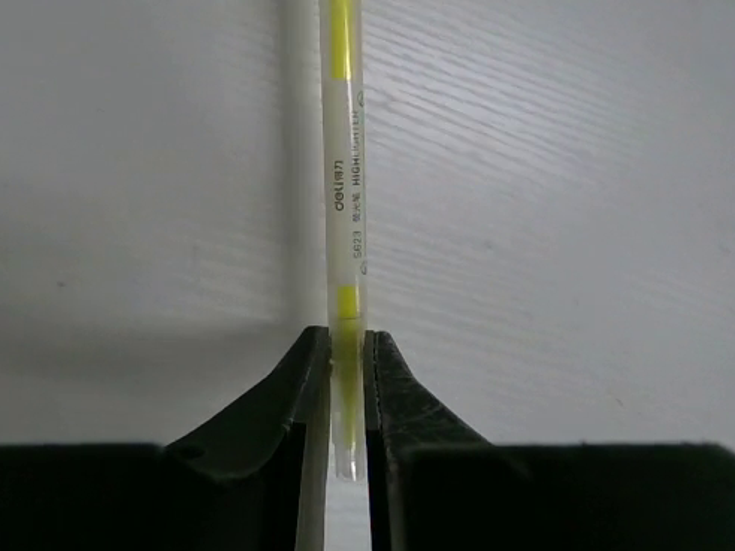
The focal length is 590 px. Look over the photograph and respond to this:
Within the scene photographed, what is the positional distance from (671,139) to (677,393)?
0.093 metres

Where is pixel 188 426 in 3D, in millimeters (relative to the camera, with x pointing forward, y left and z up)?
(166, 51, -43)

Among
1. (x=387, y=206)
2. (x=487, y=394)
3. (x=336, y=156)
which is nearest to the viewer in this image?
(x=336, y=156)

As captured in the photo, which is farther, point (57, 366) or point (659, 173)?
point (659, 173)

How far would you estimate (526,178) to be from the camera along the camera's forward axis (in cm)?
18.3

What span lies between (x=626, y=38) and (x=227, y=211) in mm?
136

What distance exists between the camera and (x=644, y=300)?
8.04 inches

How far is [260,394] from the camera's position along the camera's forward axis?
0.099 m

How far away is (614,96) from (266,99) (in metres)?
0.111

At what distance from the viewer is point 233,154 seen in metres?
0.156

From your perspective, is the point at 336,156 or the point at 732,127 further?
the point at 732,127

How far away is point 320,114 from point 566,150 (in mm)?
80

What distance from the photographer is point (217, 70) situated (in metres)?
0.152

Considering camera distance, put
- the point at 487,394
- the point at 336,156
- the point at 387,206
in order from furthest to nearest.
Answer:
1. the point at 487,394
2. the point at 387,206
3. the point at 336,156

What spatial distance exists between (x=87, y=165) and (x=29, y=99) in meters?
0.020

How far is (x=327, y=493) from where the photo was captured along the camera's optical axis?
107mm

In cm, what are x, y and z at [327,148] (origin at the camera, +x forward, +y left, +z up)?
(14.6, 1.0, 3.2)

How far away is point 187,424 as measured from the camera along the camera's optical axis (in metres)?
0.166

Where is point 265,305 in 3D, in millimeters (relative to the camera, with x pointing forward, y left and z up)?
(166, 29, -9)

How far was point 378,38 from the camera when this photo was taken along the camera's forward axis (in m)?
0.162

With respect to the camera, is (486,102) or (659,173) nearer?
(486,102)

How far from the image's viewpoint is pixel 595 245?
0.194m

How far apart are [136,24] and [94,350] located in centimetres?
8.4
